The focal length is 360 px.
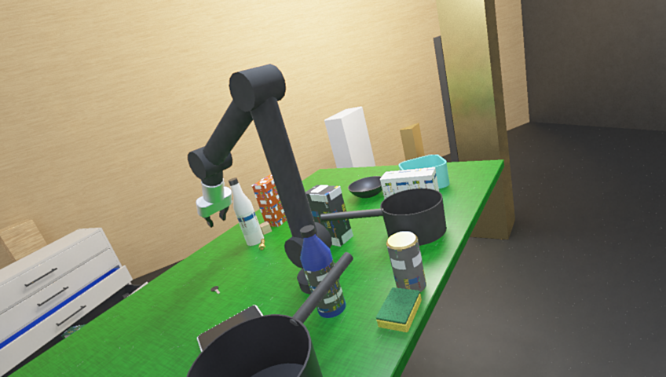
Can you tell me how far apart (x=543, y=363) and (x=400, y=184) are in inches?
36.06

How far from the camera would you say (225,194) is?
1.07 meters

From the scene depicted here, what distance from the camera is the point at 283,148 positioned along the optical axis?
0.76 metres

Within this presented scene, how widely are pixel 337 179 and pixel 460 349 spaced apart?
898mm

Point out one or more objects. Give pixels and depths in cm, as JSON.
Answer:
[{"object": "bottle", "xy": [245, 214], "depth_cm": 116.6}, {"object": "pot", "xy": [406, 203], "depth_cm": 107.3}, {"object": "bowl", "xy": [366, 185], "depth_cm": 140.4}, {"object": "can", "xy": [406, 261], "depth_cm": 73.4}]

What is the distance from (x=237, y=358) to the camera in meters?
0.65

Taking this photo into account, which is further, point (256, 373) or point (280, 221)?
point (280, 221)

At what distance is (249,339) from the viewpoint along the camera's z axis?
65.1 cm

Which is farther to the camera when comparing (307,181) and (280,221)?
(307,181)

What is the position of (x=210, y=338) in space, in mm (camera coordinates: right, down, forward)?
(-270, 333, 791)

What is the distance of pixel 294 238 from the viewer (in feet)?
2.71

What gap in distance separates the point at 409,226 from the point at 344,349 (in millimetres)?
366

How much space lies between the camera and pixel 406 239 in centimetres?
74.8

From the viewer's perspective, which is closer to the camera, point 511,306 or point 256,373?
point 256,373

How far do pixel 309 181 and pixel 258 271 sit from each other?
728 millimetres

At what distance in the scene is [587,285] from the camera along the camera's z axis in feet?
5.46

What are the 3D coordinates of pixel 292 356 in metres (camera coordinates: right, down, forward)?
(-0.075, 0.312, 0.663)

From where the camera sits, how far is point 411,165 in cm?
135.5
